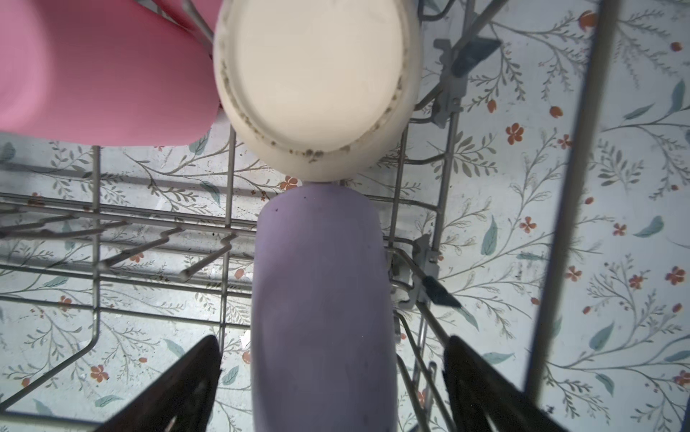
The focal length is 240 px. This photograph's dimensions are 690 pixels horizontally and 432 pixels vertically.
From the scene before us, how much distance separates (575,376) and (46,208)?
52.8 cm

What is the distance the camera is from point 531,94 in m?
0.21

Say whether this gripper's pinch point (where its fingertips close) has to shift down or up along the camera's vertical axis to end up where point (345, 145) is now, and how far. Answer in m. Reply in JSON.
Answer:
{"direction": "up", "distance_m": 0.073}

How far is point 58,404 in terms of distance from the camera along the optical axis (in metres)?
0.25

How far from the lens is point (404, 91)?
0.09 metres

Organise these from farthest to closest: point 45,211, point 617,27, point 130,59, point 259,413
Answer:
point 45,211
point 617,27
point 130,59
point 259,413

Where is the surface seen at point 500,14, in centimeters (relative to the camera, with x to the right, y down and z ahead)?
(14.6, -15.9, 21.0)

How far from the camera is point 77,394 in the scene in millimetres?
247

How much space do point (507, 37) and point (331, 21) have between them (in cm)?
21.4

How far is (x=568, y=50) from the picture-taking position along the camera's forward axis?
0.692 feet

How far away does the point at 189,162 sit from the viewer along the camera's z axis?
22.6 centimetres

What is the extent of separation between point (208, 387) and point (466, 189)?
0.23m

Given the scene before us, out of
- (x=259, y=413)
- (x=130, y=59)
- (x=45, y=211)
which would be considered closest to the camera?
(x=259, y=413)

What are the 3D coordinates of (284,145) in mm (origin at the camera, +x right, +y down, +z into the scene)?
(-18, -23, 91)

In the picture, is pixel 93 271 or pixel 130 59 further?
pixel 93 271

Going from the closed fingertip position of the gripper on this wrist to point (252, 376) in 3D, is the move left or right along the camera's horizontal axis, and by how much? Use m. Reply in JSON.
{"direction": "left", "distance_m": 0.030}

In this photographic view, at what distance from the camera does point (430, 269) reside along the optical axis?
0.15 m

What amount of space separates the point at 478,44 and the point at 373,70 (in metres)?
0.05

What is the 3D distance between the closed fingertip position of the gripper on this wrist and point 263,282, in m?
0.04

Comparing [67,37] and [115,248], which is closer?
[67,37]

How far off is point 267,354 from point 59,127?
0.402 feet

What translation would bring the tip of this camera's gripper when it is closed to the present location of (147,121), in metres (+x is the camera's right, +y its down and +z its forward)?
(-0.099, -0.096, 0.036)

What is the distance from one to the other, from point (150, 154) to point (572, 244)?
1.314 ft

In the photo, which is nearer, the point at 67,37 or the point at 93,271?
the point at 67,37

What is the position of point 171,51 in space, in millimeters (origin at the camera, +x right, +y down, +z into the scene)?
(-90, -83, 135)

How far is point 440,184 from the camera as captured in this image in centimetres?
22.3

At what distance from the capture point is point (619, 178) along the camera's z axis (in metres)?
0.22
